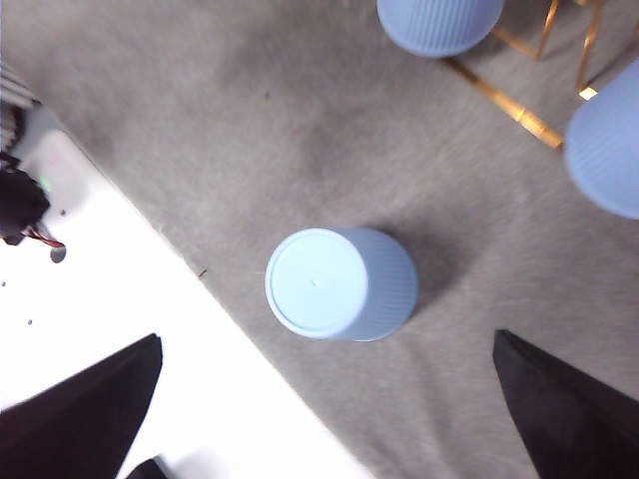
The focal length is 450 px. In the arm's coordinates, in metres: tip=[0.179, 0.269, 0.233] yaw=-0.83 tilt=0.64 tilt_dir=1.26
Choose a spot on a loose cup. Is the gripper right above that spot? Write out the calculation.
Loose cup: at (339, 284)
Where the gripper would land: (428, 330)
Error right in the image ≈ -0.029 m
Error up in the image ≈ 0.023 m
Image right, in the arm's axes = (cos(yaw), sin(yaw)) = (cos(-0.83), sin(-0.83)) = (0.675, -0.738)
Image up, in the arm's axes = (-sin(yaw), cos(yaw)) = (0.738, 0.675)
Move = error right × image right + error up × image up = -0.029 × (0.675, -0.738) + 0.023 × (0.738, 0.675) = (-0.003, 0.037) m
Target = tip + move = (0.179, 0.269) + (-0.003, 0.037) = (0.176, 0.306) m
Length of the move = √((-0.003)² + 0.037²) = 0.037 m
Lined up (within 0.02 m)? 0.037 ≥ 0.02, so no
